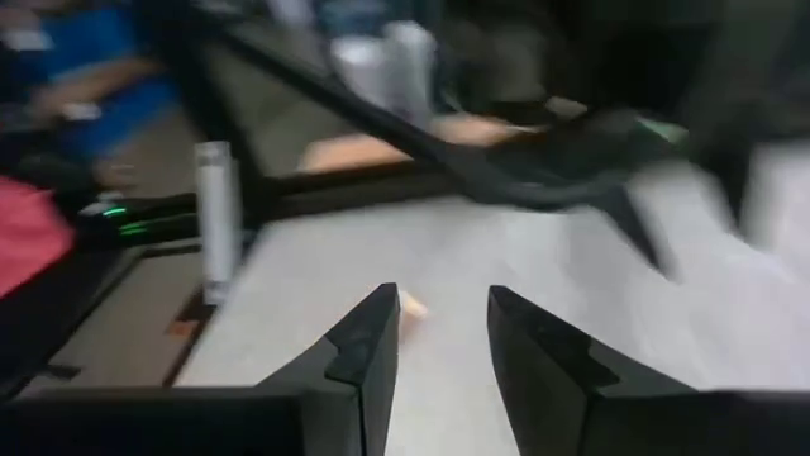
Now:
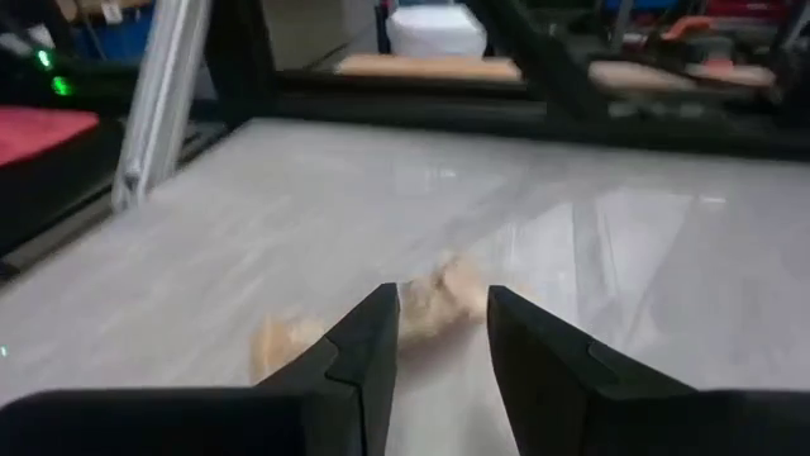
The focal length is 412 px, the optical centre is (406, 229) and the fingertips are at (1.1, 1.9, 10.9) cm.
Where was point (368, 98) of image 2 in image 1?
[345, 187]
